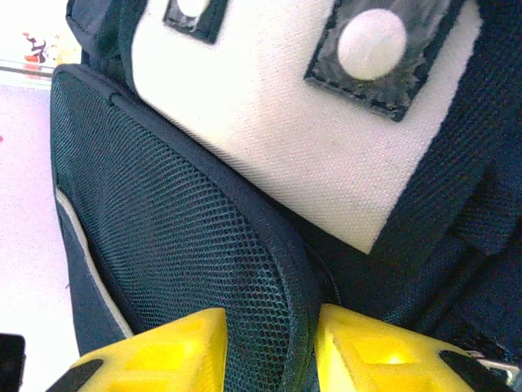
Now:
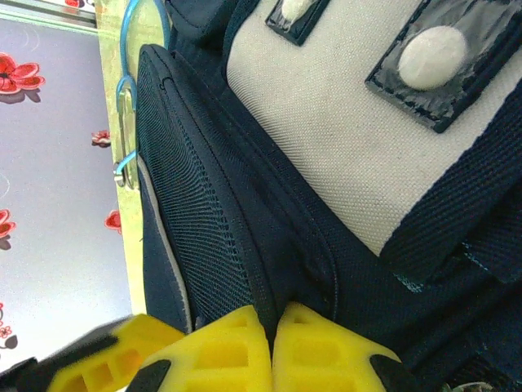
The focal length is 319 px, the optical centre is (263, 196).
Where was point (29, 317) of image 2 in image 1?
out of view
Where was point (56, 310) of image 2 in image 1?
out of view
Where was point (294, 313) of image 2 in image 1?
on the gripper
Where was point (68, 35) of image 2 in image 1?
[29, 92]
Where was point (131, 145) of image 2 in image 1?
hidden
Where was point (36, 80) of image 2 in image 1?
out of view
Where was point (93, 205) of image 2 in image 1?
[60, 270]
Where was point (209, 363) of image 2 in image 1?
on the gripper
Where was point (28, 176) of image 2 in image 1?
out of view
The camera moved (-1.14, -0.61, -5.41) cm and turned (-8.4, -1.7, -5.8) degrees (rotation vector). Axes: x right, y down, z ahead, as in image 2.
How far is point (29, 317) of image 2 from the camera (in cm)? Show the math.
Same point in image 1: out of view, so can't triangulate
Estimated depth: about 59.1 cm
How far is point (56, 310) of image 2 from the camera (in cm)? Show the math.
Same point in image 1: out of view, so can't triangulate
Estimated depth: about 62.0 cm
